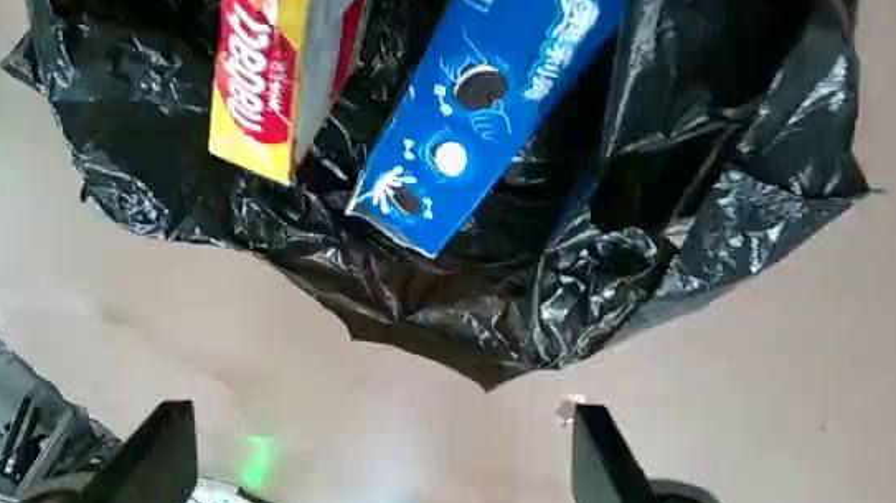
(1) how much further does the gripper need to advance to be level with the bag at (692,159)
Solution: 69 millimetres ahead.
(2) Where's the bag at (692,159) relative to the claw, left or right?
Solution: Looks like right.
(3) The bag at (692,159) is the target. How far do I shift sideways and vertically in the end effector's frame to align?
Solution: Move the gripper 98 millimetres right and 58 millimetres up.
